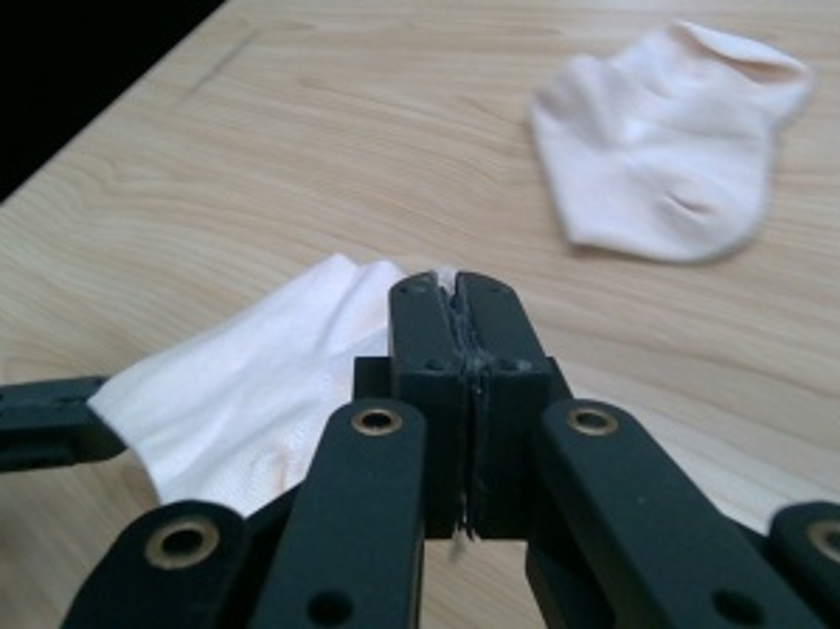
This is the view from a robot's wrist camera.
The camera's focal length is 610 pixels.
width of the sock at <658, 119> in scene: 95 mm
